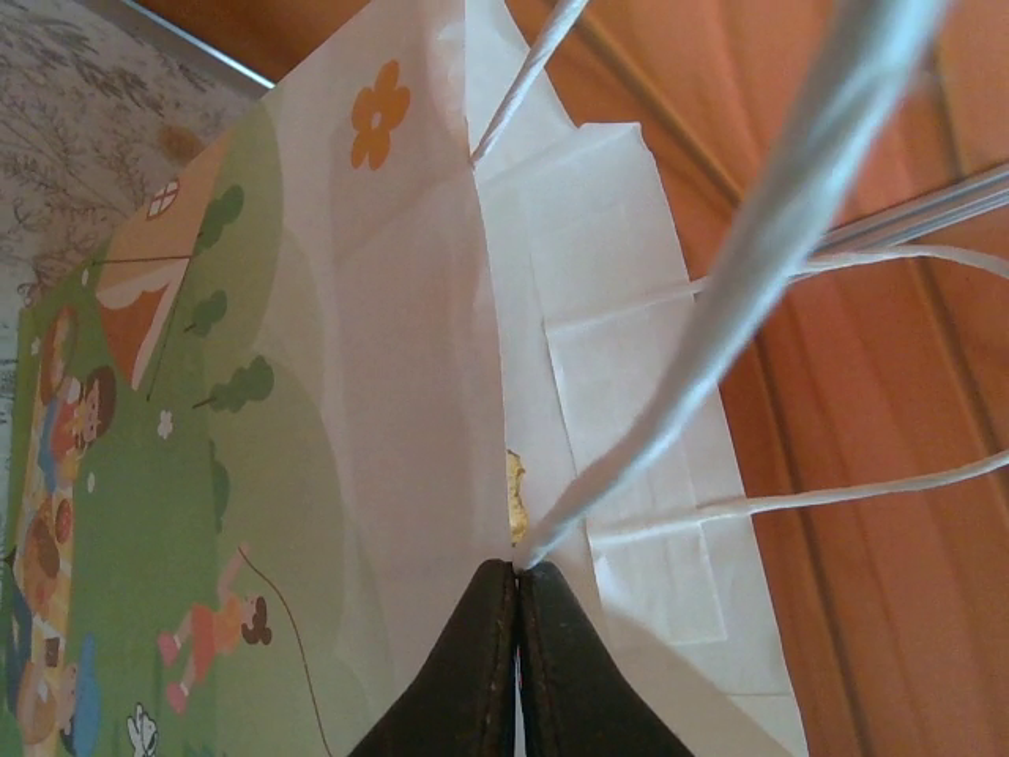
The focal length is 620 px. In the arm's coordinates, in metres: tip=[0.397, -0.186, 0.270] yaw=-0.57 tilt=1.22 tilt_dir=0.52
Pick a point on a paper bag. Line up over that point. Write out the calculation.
Paper bag: at (275, 401)
Going straight down, the gripper lands at: (255, 630)
Offset right in the image ~ -0.010 m (as if seen from straight overhead; perspective puts the point's pixel right of the landing spot)
Offset up in the image ~ 0.052 m
Image right, in the arm's axes = (cos(yaw), sin(yaw)) = (cos(-0.57), sin(-0.57)) = (0.842, -0.540)
Image up, in the arm's axes = (-sin(yaw), cos(yaw)) = (0.540, 0.842)
Move = offset right * image right + offset up * image up = -0.010 * (0.842, -0.540) + 0.052 * (0.540, 0.842) = (0.020, 0.049) m
Goal = tip + move = (0.397, -0.186) + (0.020, 0.049) = (0.417, -0.137) m
Length of the move = sqrt(0.020**2 + 0.049**2) = 0.053 m
Lined up before moving (within 0.02 m)? 0.053 >= 0.02, so no
